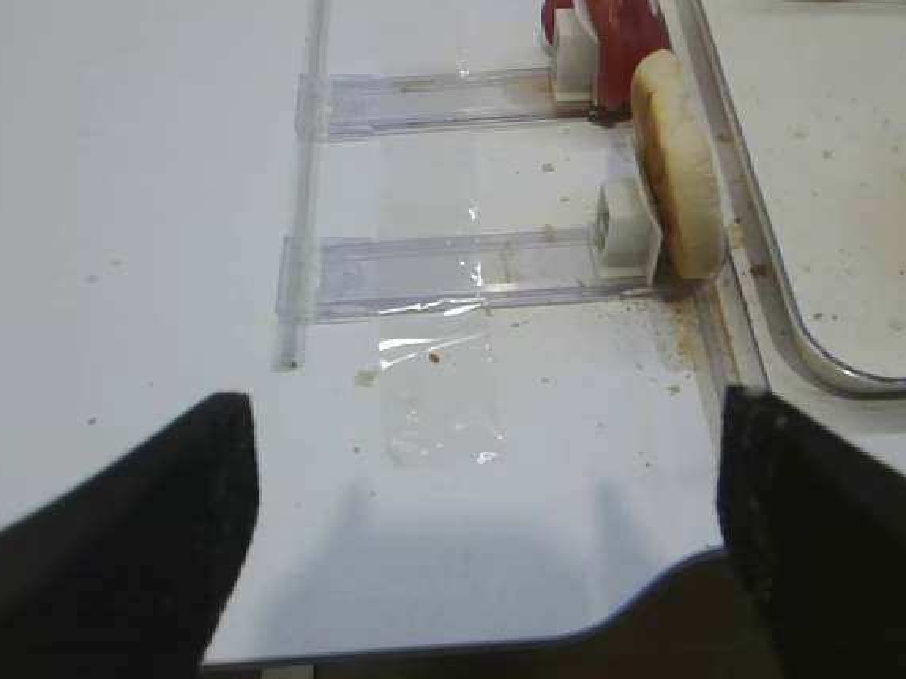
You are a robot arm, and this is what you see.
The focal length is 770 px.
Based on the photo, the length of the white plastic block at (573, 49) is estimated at 4.1 cm.
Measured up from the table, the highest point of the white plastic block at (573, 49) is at 4.3 cm.
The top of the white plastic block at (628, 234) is 4.6 cm above the table.
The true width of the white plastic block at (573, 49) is 2.2 cm.
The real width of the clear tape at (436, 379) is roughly 4.4 cm.
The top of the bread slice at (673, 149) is 8.7 cm above the table.
